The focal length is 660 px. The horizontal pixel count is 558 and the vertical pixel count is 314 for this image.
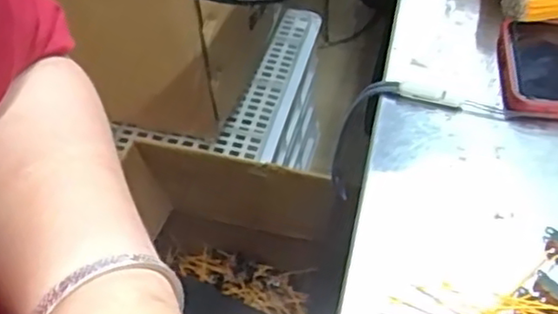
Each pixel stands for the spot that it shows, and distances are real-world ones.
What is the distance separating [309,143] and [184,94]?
0.479m

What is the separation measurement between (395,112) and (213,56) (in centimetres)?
49.5

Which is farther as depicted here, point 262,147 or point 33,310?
point 262,147

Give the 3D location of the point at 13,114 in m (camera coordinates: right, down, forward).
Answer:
(-0.122, -0.020, 0.309)

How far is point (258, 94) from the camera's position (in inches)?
39.91

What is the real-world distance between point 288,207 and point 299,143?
35.8 cm

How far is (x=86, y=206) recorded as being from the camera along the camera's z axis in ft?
0.899

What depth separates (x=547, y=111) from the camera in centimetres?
35.8

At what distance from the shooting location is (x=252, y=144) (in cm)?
95.7

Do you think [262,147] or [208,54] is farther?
[262,147]

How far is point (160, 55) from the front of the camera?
83.0 cm

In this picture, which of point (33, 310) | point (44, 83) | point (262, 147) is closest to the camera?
point (33, 310)

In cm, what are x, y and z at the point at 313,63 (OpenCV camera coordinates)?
(6.3, -17.2, 120.0)

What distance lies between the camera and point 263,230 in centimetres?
88.2

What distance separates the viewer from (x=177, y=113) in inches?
35.66

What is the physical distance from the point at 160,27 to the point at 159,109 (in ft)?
0.472

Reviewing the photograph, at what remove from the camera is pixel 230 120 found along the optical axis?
972 mm

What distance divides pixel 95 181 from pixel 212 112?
620mm

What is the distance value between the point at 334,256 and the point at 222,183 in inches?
6.95

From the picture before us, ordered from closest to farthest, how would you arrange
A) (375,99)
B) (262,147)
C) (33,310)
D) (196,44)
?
(33,310) < (375,99) < (196,44) < (262,147)

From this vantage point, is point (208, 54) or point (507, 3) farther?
point (208, 54)

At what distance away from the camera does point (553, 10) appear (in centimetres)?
39.6

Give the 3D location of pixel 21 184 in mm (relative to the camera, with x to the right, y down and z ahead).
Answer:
(-108, 11, 281)
